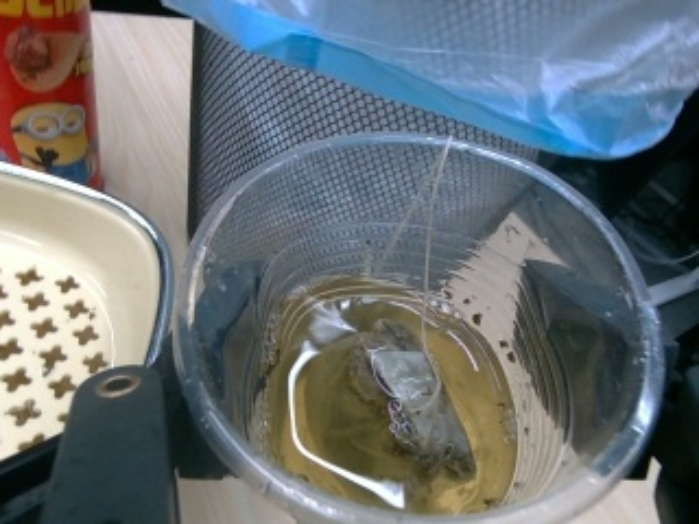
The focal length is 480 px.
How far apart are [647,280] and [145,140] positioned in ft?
5.846

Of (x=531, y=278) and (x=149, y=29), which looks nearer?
(x=531, y=278)

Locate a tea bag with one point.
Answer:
[405, 391]

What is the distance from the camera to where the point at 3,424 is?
0.132 meters

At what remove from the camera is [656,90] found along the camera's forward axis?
16.1 centimetres

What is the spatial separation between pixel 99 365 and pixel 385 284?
96mm

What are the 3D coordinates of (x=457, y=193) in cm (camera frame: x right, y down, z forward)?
(3.1, -2.0, 13.6)

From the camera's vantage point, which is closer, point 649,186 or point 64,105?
point 64,105

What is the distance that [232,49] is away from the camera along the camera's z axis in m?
0.216

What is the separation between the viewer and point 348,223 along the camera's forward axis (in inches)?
5.70

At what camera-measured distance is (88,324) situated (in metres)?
0.159

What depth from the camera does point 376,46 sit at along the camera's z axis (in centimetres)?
14.4

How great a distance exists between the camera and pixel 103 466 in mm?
54

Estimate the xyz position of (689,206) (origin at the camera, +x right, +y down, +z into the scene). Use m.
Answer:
(1.335, -0.219, 1.841)

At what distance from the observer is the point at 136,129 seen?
1.281 feet

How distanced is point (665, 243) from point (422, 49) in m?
2.135

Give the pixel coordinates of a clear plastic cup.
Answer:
[416, 337]

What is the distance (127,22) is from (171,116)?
168 millimetres

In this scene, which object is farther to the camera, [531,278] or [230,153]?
[230,153]
